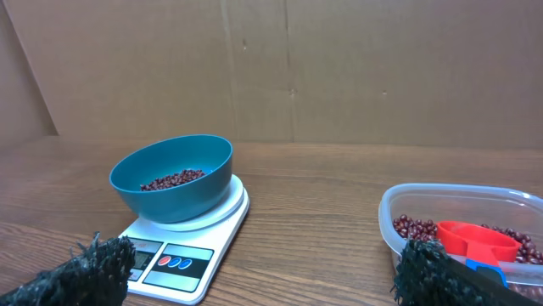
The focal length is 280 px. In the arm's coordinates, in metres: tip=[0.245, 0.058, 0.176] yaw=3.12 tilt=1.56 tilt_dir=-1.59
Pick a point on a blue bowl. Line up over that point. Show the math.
Blue bowl: at (195, 152)
Spot straight below the gripper: below the image
Offset right in the image ≈ -0.140 m
Offset up in the image ≈ 0.352 m
Image right, in the arm's axes = (cos(yaw), sin(yaw)) = (cos(3.12), sin(3.12)) = (-1.000, 0.022)
Image up, in the arm's axes = (-sin(yaw), cos(yaw)) = (-0.022, -1.000)
Move = offset right × image right + offset up × image up = -0.140 × (-1.000, 0.022) + 0.352 × (-0.022, -1.000) = (0.132, -0.355) m
New position = tip + move = (0.245, 0.058) + (0.132, -0.355) = (0.377, -0.297) m
Distance to move = √(0.132² + (-0.355)²) = 0.379 m
Already lined up (within 0.02 m)? 0.379 ≥ 0.02, so no
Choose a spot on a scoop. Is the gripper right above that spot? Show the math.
Scoop: at (472, 241)
Spot straight below the gripper: below the image
Offset right in the image ≈ 0.168 m
Offset up in the image ≈ 0.114 m
Image right, in the arm's axes = (cos(yaw), sin(yaw)) = (cos(3.12), sin(3.12)) = (-1.000, 0.022)
Image up, in the arm's axes = (-sin(yaw), cos(yaw)) = (-0.022, -1.000)
Move = offset right × image right + offset up × image up = 0.168 × (-1.000, 0.022) + 0.114 × (-0.022, -1.000) = (-0.171, -0.110) m
New position = tip + move = (0.245, 0.058) + (-0.171, -0.110) = (0.074, -0.052) m
Distance to move = √((-0.171)² + (-0.110)²) = 0.203 m
Lined up (within 0.02 m)? 0.203 ≥ 0.02, so no
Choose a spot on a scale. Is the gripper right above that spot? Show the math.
Scale: at (181, 247)
Spot straight below the gripper: below the image
Offset right in the image ≈ -0.125 m
Offset up in the image ≈ 0.183 m
Image right, in the arm's axes = (cos(yaw), sin(yaw)) = (cos(3.12), sin(3.12)) = (-1.000, 0.022)
Image up, in the arm's axes = (-sin(yaw), cos(yaw)) = (-0.022, -1.000)
Move = offset right × image right + offset up × image up = -0.125 × (-1.000, 0.022) + 0.183 × (-0.022, -1.000) = (0.121, -0.186) m
New position = tip + move = (0.245, 0.058) + (0.121, -0.186) = (0.366, -0.128) m
Distance to move = √(0.121² + (-0.186)²) = 0.222 m
Lined up (within 0.02 m)? 0.222 ≥ 0.02, so no
